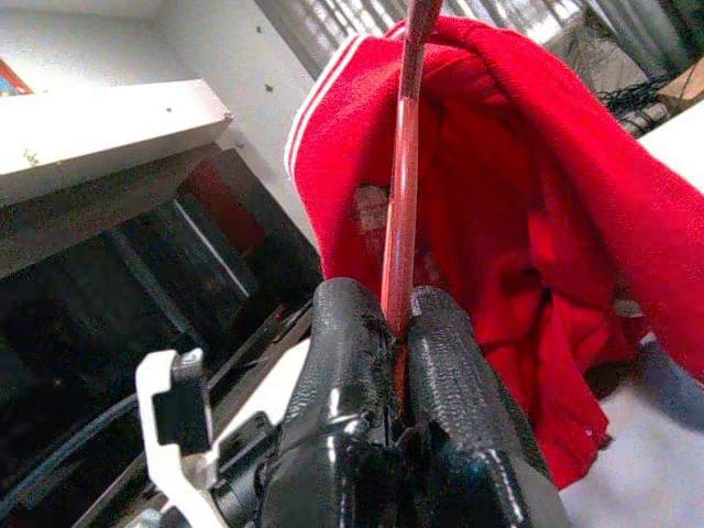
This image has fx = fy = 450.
Relative to pixel (363, 336), how far back does pixel (551, 155) sit? [metres] No need to be exact. Answer: 0.12
What depth does the camera see pixel (587, 323) at? [metres] No need to be exact. Answer: 0.23
Quick one: depth of pixel (651, 284)? [metres] No need to be exact. Answer: 0.18
I want to know how far pixel (587, 242) is from the camera. [metres] No need to be exact. Answer: 0.20
What is the distance between the camera and pixel (499, 149)? [metres] No need to be exact. Answer: 0.20
